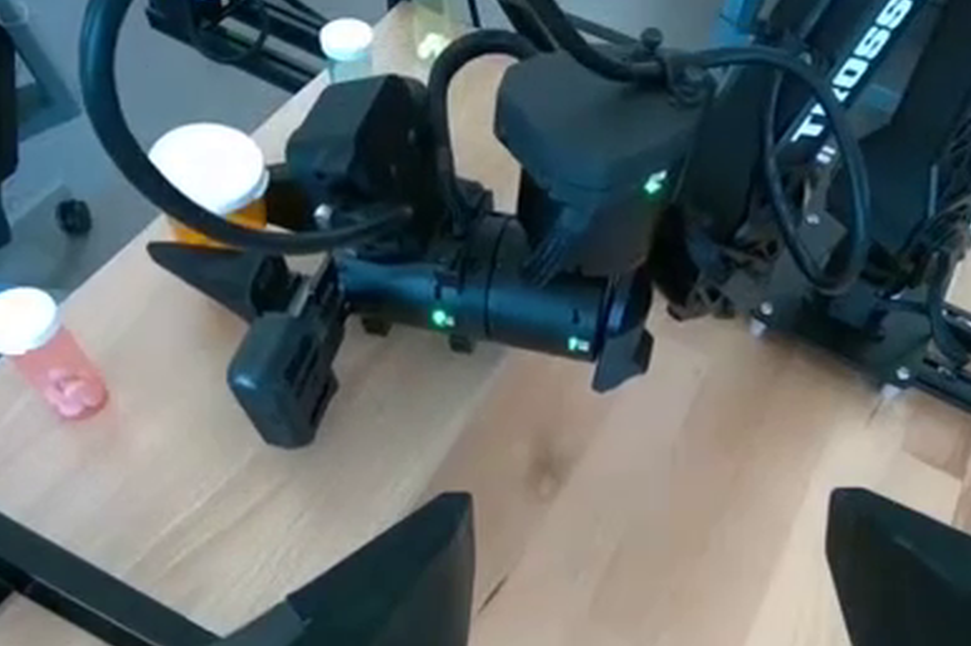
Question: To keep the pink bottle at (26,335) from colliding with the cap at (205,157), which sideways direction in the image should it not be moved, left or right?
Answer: Right.

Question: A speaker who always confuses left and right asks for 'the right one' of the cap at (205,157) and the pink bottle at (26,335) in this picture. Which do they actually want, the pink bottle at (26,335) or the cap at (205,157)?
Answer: The pink bottle.

